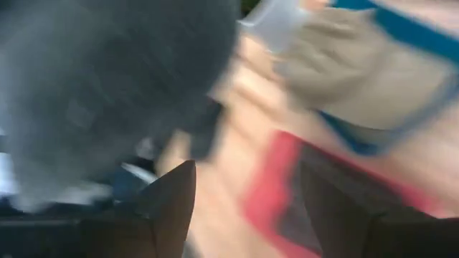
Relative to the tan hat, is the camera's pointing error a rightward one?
No.

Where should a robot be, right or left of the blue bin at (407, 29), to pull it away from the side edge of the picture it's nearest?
Left.

